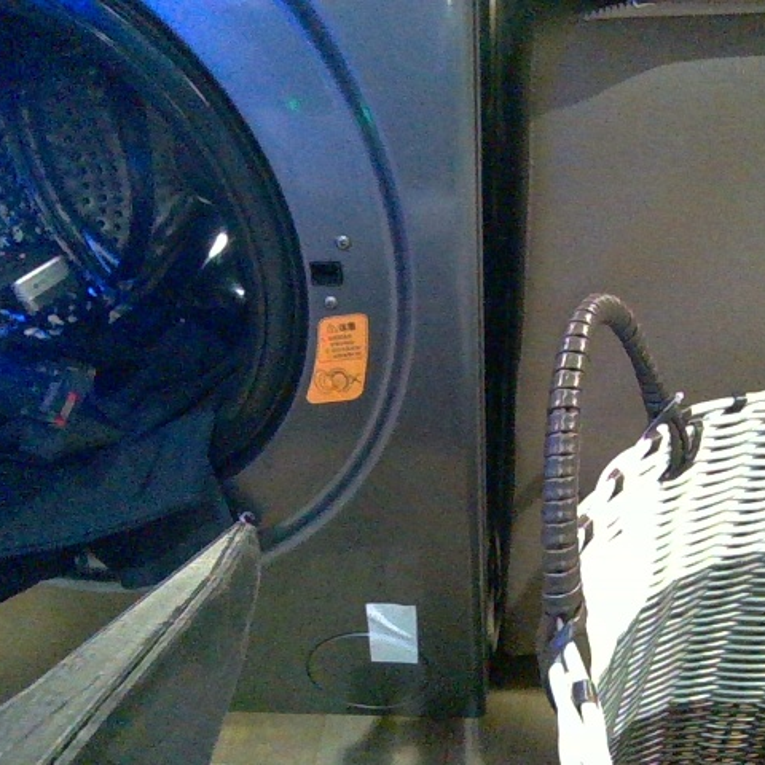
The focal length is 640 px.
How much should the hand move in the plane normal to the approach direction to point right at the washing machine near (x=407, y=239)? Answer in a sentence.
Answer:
To center the washing machine near (x=407, y=239) on the tool axis, the gripper moves 1.3 inches to the left and 1.3 inches down.
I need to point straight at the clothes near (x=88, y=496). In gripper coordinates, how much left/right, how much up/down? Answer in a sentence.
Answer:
The alignment correction needed for the clothes near (x=88, y=496) in the gripper frame is 10.0 inches to the left and 8.1 inches down.
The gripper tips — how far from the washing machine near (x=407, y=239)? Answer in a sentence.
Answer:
The Euclidean distance from the gripper fingertips to the washing machine near (x=407, y=239) is 10.7 inches.
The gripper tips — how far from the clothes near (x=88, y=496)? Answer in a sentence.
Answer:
The Euclidean distance from the gripper fingertips to the clothes near (x=88, y=496) is 16.3 inches.
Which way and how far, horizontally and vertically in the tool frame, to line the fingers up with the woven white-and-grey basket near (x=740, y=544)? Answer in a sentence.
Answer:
The alignment correction needed for the woven white-and-grey basket near (x=740, y=544) in gripper coordinates is 6.4 inches to the right and 7.8 inches down.
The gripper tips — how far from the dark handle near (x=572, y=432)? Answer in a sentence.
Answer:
The Euclidean distance from the gripper fingertips to the dark handle near (x=572, y=432) is 4.1 inches.
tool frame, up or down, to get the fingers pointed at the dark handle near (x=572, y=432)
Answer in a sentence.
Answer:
In the gripper's own frame, the vertical direction toward the dark handle near (x=572, y=432) is down.
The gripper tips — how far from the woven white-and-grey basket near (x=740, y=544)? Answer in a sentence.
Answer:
The Euclidean distance from the gripper fingertips to the woven white-and-grey basket near (x=740, y=544) is 12.9 inches.
